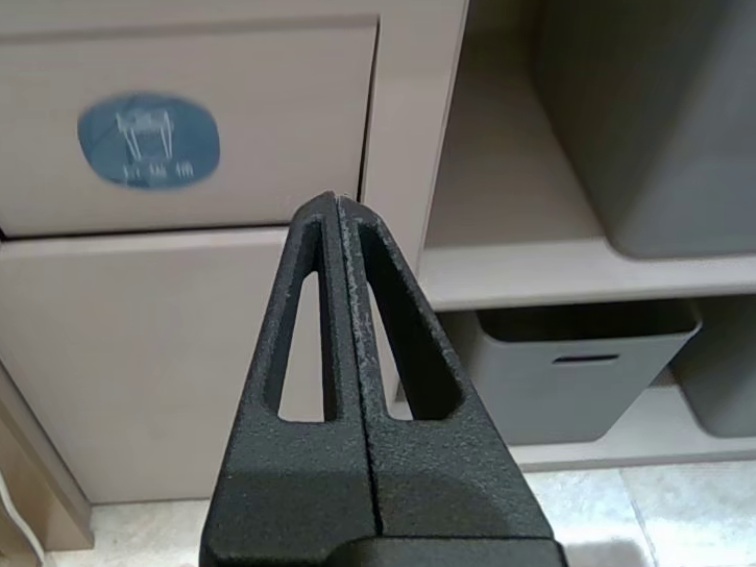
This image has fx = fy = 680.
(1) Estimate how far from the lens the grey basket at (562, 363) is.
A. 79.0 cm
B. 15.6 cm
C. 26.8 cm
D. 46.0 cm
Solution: A
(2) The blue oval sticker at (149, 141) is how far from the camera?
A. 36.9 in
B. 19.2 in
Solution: B
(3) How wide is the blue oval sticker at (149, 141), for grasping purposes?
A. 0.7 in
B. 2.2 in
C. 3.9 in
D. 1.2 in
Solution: C
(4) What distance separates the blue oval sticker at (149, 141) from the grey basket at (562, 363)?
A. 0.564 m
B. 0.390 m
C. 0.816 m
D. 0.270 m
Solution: A
